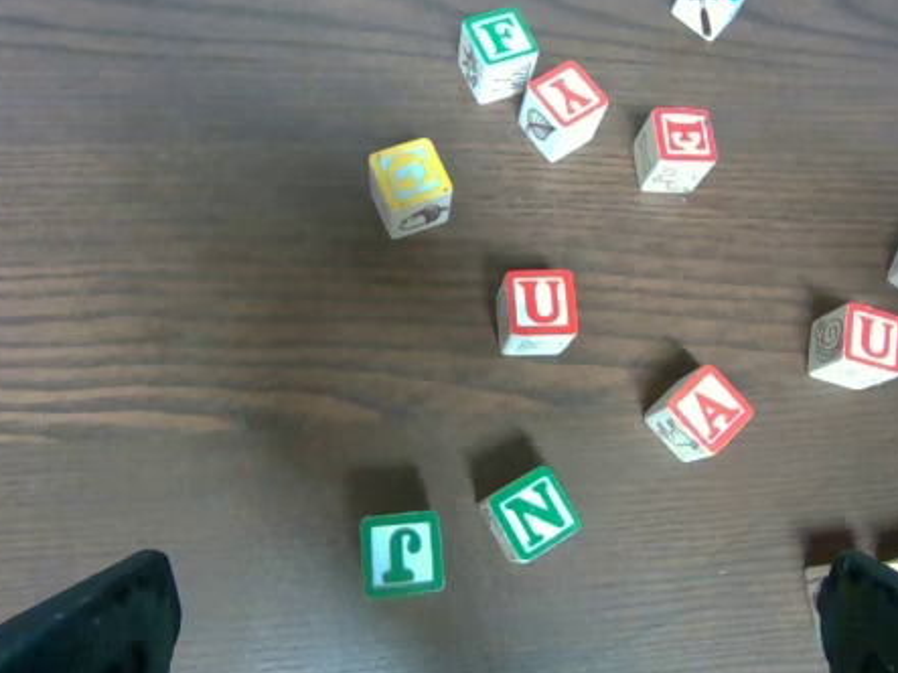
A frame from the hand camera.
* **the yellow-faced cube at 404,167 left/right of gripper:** left
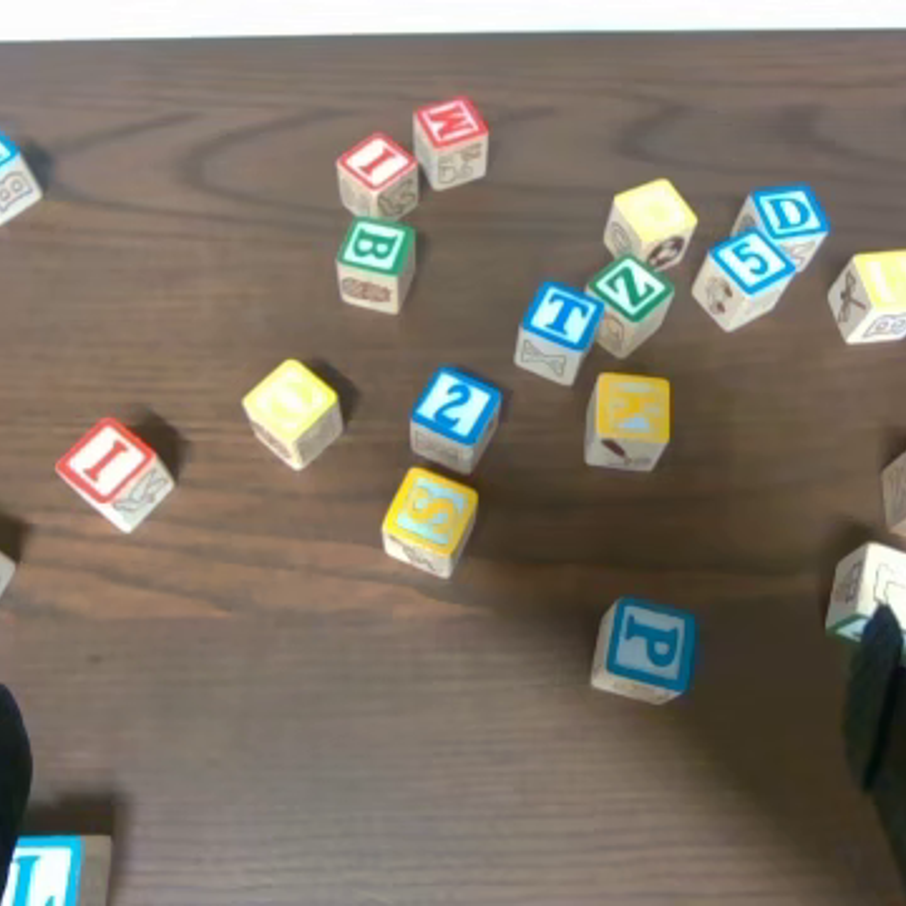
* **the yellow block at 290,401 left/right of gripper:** left
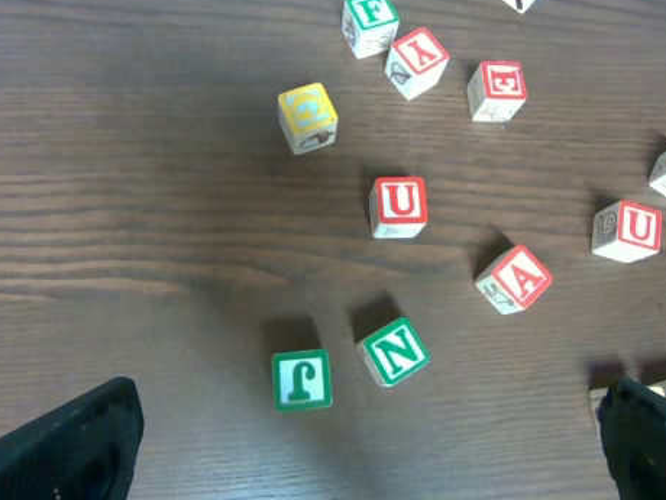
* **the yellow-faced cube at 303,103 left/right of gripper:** left
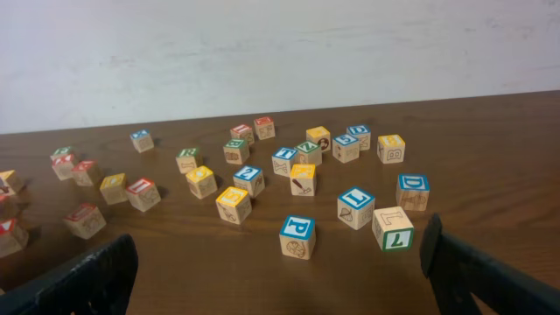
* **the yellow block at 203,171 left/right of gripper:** left
